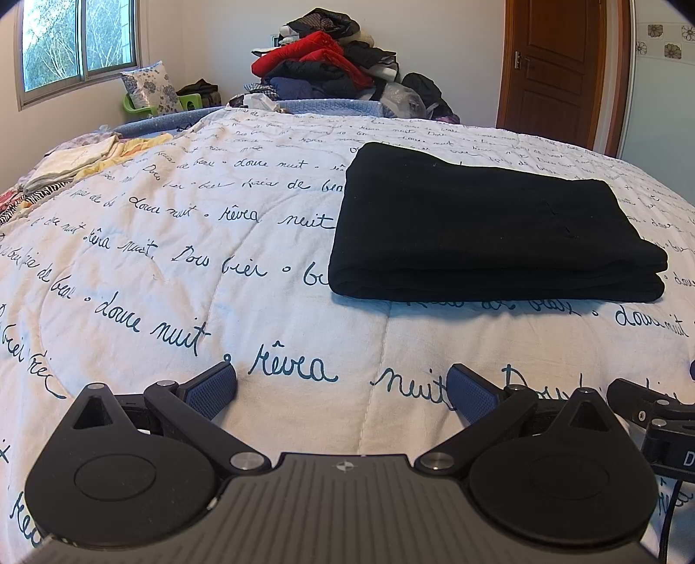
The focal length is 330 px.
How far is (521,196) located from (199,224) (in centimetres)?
27.0

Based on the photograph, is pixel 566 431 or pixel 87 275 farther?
pixel 87 275

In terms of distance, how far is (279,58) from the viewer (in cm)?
148.0

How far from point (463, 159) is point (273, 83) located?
1.608 meters

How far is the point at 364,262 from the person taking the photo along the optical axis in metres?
0.162

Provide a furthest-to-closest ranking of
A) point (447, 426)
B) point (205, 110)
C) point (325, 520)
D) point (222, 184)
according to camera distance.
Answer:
point (205, 110)
point (222, 184)
point (447, 426)
point (325, 520)

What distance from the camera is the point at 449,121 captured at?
1841 millimetres

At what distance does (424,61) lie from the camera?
1.835m

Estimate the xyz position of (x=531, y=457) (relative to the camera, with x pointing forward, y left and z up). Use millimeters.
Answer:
(56, -41, -36)

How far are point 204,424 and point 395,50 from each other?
8.244 feet

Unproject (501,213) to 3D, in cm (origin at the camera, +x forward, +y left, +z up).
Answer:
(19.9, -10.8, 5.4)

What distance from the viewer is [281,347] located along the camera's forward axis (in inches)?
5.98

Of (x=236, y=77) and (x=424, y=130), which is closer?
(x=424, y=130)

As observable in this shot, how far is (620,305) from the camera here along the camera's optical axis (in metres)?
0.165

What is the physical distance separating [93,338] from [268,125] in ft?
1.834

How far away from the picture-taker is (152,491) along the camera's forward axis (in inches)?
1.77

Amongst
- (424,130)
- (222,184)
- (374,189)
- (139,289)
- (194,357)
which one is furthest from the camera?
(424,130)

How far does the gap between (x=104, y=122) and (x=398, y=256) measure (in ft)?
7.836

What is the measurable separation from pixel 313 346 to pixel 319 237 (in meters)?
0.101

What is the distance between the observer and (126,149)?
28.49 inches

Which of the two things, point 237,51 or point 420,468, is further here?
point 237,51

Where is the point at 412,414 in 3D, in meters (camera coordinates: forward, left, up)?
(0.124, -0.028, -0.050)

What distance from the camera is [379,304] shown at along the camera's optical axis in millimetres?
174
